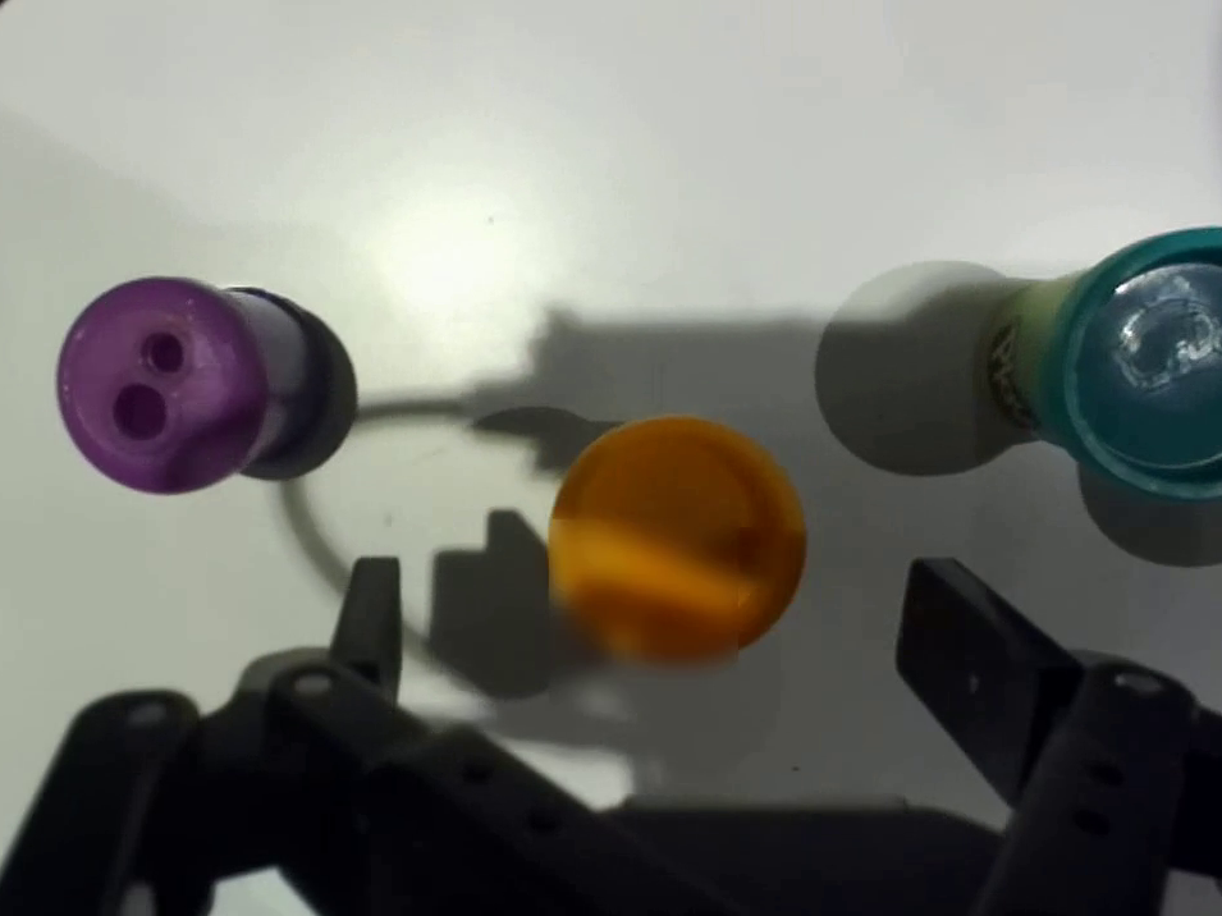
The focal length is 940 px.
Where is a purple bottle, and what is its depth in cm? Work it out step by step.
Location: (165, 386)
Opposite edges: (206, 284), (206, 486)
Apparent span = 486 - 284 = 202 px
True span ≈ 4.2 cm
Distance from the camera = focal length × true span / apparent span = 940 × 4.2 / 202 = 19.5 cm
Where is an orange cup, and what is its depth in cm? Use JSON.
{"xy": [678, 505], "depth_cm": 18.9}
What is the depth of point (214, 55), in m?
0.24
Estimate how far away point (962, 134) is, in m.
0.22
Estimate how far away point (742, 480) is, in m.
0.18
